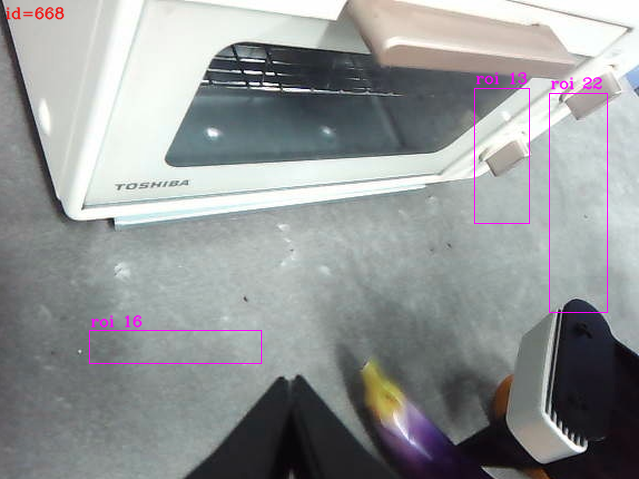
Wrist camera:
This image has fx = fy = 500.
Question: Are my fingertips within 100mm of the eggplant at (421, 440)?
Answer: No

